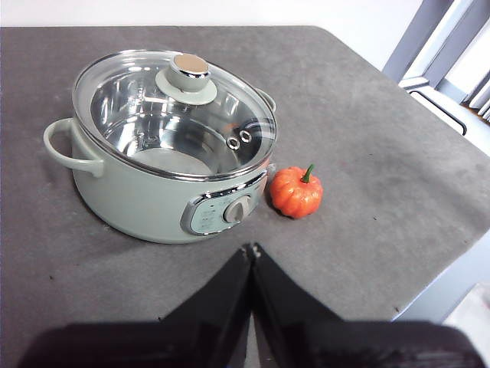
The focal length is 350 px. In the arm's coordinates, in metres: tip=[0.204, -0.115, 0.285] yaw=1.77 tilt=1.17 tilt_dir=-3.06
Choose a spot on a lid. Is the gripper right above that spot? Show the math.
Lid: pixel (174, 115)
Where the gripper would land: below the picture
Offset right in the picture: about -0.062 m
Offset up in the picture: about 0.349 m
Picture right, in the arm's axes = (cos(yaw), sin(yaw)) = (cos(1.77), sin(1.77)) = (-0.198, 0.980)
Picture up, in the arm's axes = (-sin(yaw), cos(yaw)) = (-0.980, -0.198)
Move = offset right * picture right + offset up * picture up = -0.062 * (-0.198, 0.980) + 0.349 * (-0.980, -0.198) = (-0.330, -0.130) m
Target = tip + move = (0.204, -0.115) + (-0.330, -0.130) = (-0.126, -0.245) m
Distance to move = sqrt((-0.330)^2 + (-0.130)^2) = 0.355 m
Lined up (within 0.02 m)? 0.355 >= 0.02, so no
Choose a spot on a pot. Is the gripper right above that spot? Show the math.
Pot: pixel (172, 134)
Where the gripper would land: below the picture
Offset right in the picture: about -0.061 m
Offset up in the picture: about 0.354 m
Picture right, in the arm's axes = (cos(yaw), sin(yaw)) = (cos(1.77), sin(1.77)) = (-0.198, 0.980)
Picture up, in the arm's axes = (-sin(yaw), cos(yaw)) = (-0.980, -0.198)
Move = offset right * picture right + offset up * picture up = -0.061 * (-0.198, 0.980) + 0.354 * (-0.980, -0.198) = (-0.335, -0.130) m
Target = tip + move = (0.204, -0.115) + (-0.335, -0.130) = (-0.131, -0.245) m
Distance to move = sqrt((-0.335)^2 + (-0.130)^2) = 0.359 m
Lined up (within 0.02 m)? 0.359 >= 0.02, so no
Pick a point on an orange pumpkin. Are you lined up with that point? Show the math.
Orange pumpkin: pixel (296, 191)
Where the gripper would land: below the picture
Offset right in the picture: about 0.133 m
Offset up in the picture: about 0.287 m
Picture right, in the arm's axes = (cos(yaw), sin(yaw)) = (cos(1.77), sin(1.77)) = (-0.198, 0.980)
Picture up, in the arm's axes = (-sin(yaw), cos(yaw)) = (-0.980, -0.198)
Move = offset right * picture right + offset up * picture up = 0.133 * (-0.198, 0.980) + 0.287 * (-0.980, -0.198) = (-0.308, 0.074) m
Target = tip + move = (0.204, -0.115) + (-0.308, 0.074) = (-0.104, -0.041) m
Distance to move = sqrt((-0.308)^2 + 0.074^2) = 0.317 m
Lined up (within 0.02 m)? 0.317 >= 0.02, so no
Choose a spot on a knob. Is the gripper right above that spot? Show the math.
Knob: pixel (239, 208)
Where the gripper would land: below the picture
Offset right in the picture: about 0.037 m
Offset up in the picture: about 0.193 m
Picture right, in the arm's axes = (cos(yaw), sin(yaw)) = (cos(1.77), sin(1.77)) = (-0.198, 0.980)
Picture up, in the arm's axes = (-sin(yaw), cos(yaw)) = (-0.980, -0.198)
Move = offset right * picture right + offset up * picture up = 0.037 * (-0.198, 0.980) + 0.193 * (-0.980, -0.198) = (-0.196, -0.002) m
Target = tip + move = (0.204, -0.115) + (-0.196, -0.002) = (0.008, -0.117) m
Distance to move = sqrt((-0.196)^2 + (-0.002)^2) = 0.196 m
Lined up (within 0.02 m)? 0.196 >= 0.02, so no
